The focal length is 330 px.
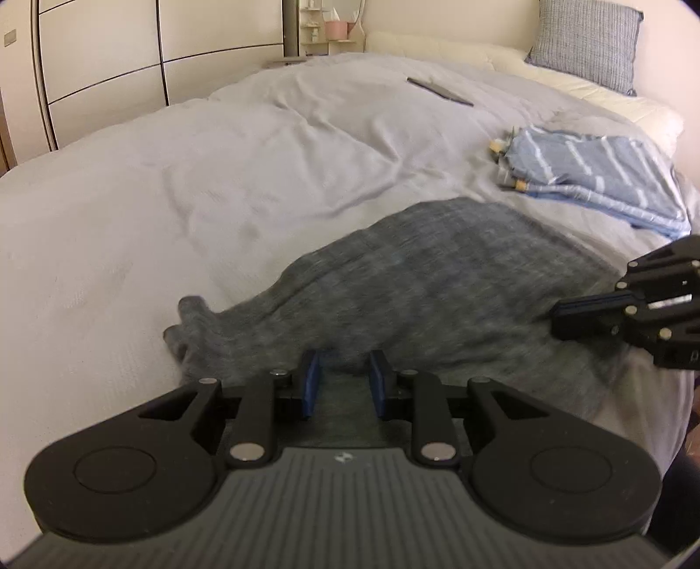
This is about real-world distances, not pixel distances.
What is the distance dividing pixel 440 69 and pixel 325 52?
1.336 m

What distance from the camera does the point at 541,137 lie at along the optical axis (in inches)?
17.13

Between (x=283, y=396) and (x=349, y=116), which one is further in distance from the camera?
(x=349, y=116)

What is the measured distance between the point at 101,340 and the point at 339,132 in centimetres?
46.9

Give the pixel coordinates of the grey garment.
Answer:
(437,280)

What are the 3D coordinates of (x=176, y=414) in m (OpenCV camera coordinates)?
(-0.045, 0.037, 0.075)

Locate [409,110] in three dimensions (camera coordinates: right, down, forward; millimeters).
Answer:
(115, -298, 506)

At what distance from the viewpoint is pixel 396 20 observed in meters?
1.299

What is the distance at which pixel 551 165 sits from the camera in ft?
1.219

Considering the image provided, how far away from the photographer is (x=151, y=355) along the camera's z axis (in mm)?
173

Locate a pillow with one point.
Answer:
(586, 42)

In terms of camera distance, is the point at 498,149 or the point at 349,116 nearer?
the point at 498,149

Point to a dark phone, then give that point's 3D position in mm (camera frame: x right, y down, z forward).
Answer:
(439, 90), at (203, -400, 581)

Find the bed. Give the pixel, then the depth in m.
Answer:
(174,184), 0.403 m

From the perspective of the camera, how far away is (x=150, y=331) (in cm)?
19.3

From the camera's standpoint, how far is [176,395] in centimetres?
7.8

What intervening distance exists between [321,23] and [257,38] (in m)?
0.463

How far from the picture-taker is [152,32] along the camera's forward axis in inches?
50.56

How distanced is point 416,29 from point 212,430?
1.798 m

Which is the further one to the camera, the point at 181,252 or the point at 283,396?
the point at 181,252

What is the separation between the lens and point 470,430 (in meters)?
0.077

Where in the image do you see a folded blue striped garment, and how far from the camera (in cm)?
[595, 174], 33.7 cm
